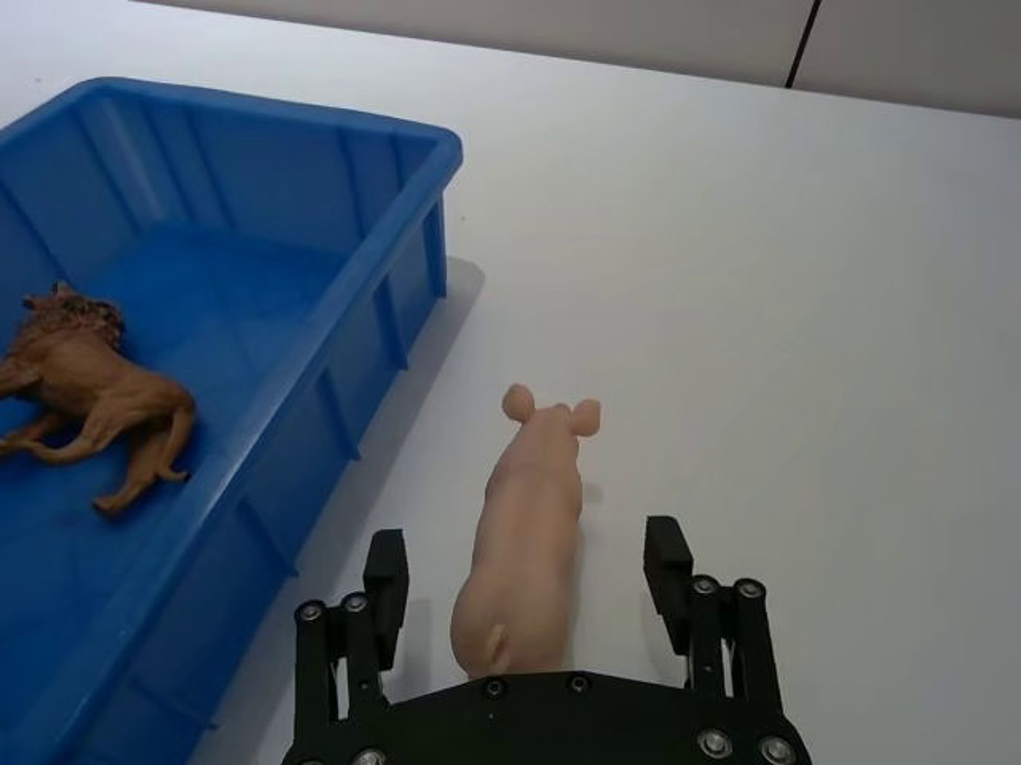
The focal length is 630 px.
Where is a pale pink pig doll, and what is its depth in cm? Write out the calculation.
Pixel: (525, 534)
Edges: (477, 528), (580, 545)
Apparent size = sqrt((580 - 477)**2 + (545 - 528)**2) = 104 px
Real size ~ 2.8 cm
Depth = focal length * real size / apparent size = 630 * 2.8 / 104 = 17.0 cm
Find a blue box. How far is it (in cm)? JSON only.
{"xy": [289, 117], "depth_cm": 26.1}
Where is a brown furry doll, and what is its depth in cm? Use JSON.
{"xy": [88, 391], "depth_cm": 21.8}
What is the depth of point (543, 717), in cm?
10.5
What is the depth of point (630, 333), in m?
0.280
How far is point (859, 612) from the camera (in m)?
0.199
